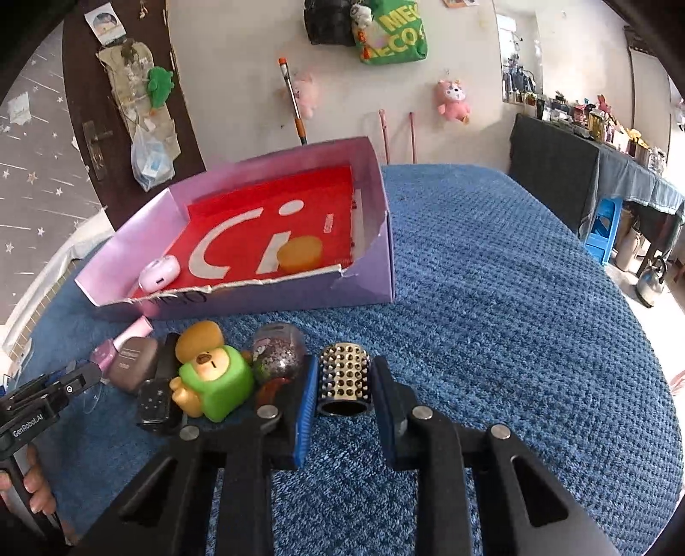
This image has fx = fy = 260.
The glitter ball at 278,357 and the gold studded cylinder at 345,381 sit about 4 centimeters from each other.
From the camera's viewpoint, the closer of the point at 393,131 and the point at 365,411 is the point at 365,411.
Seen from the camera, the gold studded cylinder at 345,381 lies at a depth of 11 centimeters.
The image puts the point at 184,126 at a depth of 102 centimeters.
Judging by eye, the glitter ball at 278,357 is 13 centimeters from the camera.
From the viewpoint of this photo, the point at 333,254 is 22 centimeters away.
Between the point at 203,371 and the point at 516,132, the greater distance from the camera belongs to the point at 516,132.
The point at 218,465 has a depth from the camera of 6 centimeters.
